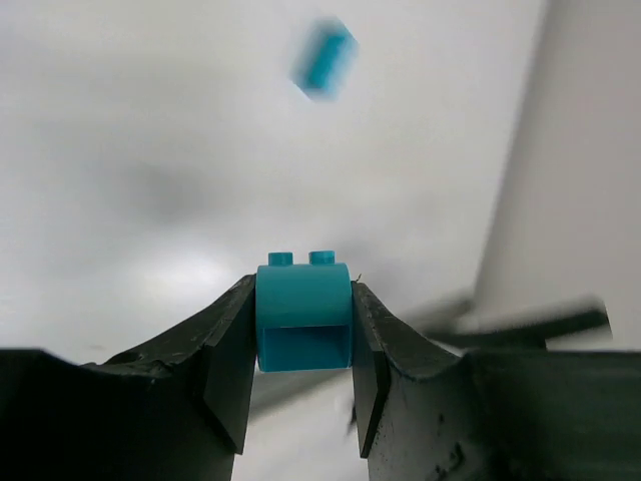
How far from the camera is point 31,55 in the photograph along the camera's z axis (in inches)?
9.79

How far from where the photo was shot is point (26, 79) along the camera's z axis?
0.250 meters

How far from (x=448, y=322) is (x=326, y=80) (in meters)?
0.540

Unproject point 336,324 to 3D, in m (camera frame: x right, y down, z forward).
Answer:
(0.005, 0.026, 0.130)

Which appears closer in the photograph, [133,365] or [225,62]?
[133,365]

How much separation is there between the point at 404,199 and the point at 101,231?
38.3 centimetres

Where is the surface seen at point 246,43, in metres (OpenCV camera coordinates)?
(-0.064, -0.173, 0.338)

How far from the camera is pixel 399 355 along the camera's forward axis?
77 millimetres

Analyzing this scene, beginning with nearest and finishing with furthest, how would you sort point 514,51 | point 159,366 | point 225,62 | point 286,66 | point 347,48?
point 159,366
point 225,62
point 286,66
point 347,48
point 514,51

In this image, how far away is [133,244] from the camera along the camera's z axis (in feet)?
1.069

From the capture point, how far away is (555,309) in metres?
0.760

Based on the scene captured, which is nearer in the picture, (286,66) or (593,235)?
(286,66)

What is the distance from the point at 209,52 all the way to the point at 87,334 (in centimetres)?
25.3

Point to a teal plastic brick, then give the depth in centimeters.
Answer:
(303,301), 12.9 centimeters

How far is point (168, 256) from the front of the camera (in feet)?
1.146

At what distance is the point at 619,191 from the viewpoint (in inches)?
26.42

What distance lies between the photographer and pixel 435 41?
19.53 inches

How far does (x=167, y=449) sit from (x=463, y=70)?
1.994 ft
